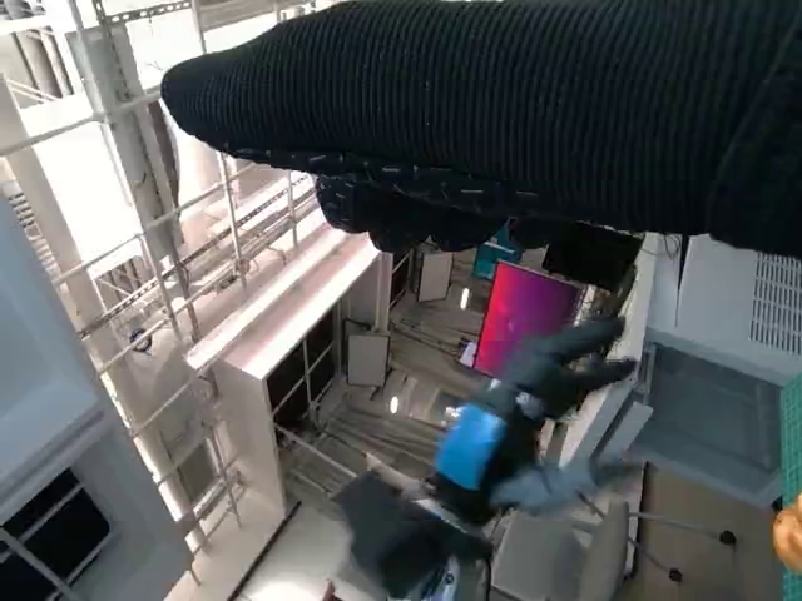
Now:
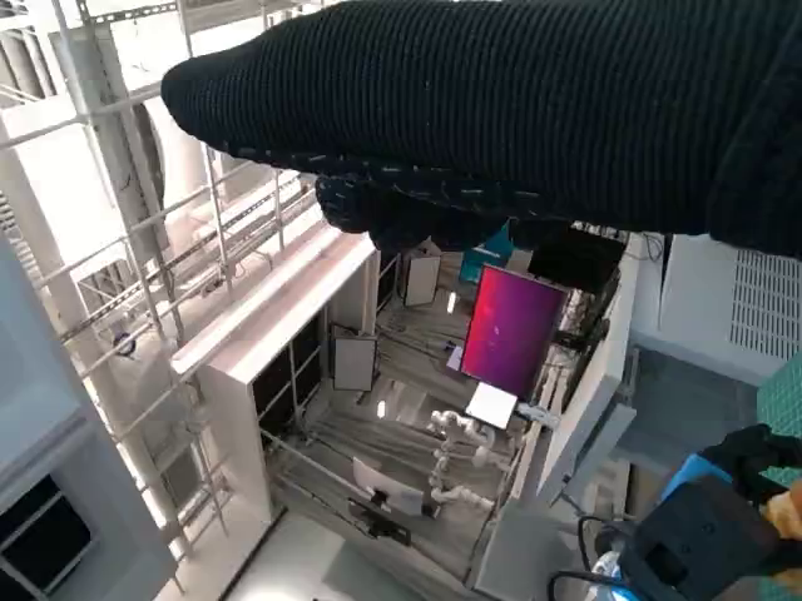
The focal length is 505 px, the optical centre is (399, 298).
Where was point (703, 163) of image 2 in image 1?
on the gripper
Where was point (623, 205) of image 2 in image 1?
on the gripper
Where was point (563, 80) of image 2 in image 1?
on the gripper
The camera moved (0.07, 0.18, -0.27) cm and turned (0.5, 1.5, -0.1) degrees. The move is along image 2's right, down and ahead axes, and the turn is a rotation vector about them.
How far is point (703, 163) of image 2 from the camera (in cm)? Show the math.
Match in image 1: it moves with the camera, so can't triangulate
Estimated depth ≈ 5.9 cm
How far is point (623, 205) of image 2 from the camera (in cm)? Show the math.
Match in image 1: it moves with the camera, so can't triangulate
Estimated depth ≈ 6.6 cm
